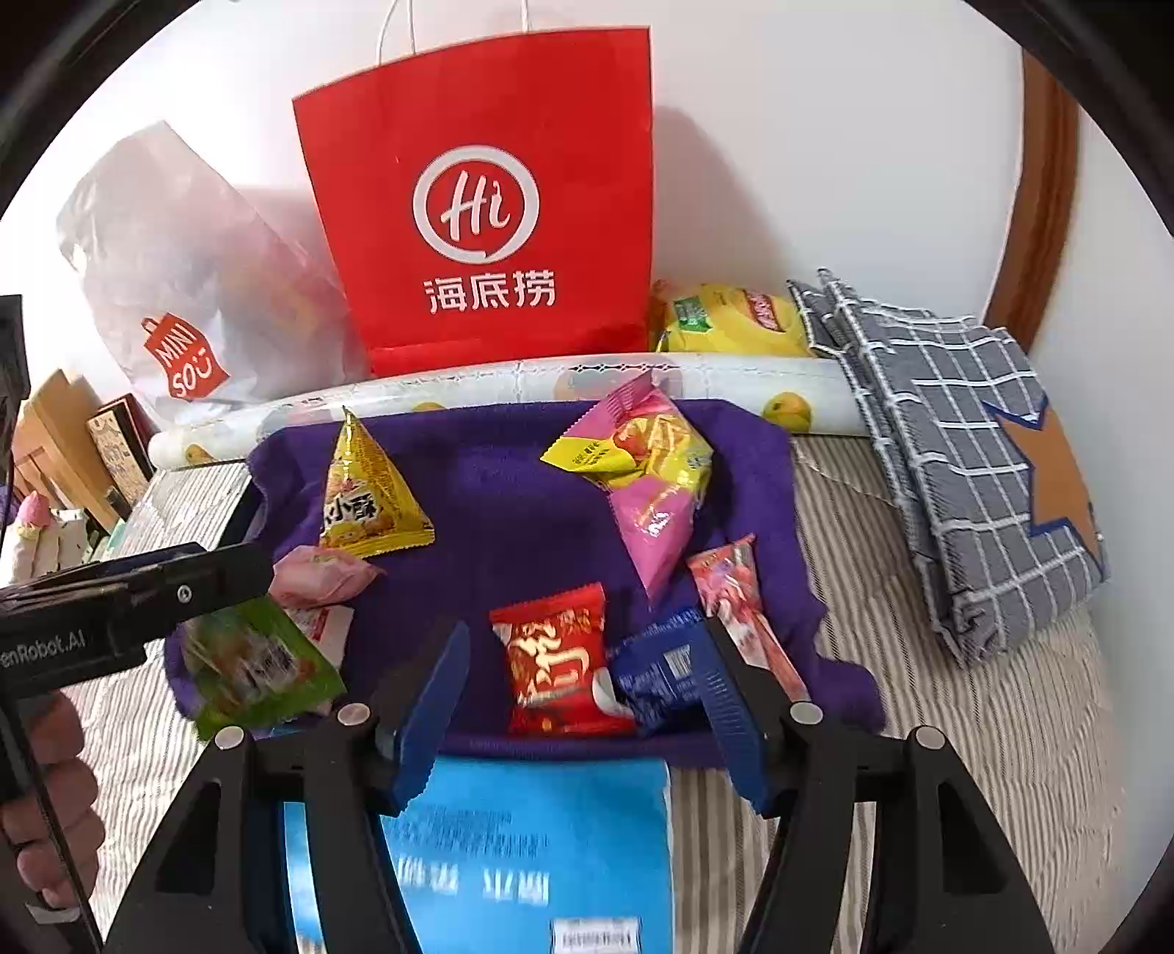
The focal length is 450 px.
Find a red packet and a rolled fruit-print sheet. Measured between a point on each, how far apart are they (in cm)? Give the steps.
Red packet: pixel (558, 661), depth ≈ 18.2 cm
Rolled fruit-print sheet: pixel (588, 382), depth ≈ 28.0 cm
Difference across the image ≈ 14.5 cm
Depth difference = 28.0 − 18.2 = 9.8 cm
Total distance = √(difference across the image² + depth difference²) = √(14.5² + 9.8²) = 17.5 cm
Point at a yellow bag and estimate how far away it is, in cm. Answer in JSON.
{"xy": [727, 323], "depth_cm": 32.6}
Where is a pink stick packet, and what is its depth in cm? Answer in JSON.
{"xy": [742, 610], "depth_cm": 17.4}
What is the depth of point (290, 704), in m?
0.142
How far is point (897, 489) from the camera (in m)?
0.240
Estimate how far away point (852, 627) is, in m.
0.211
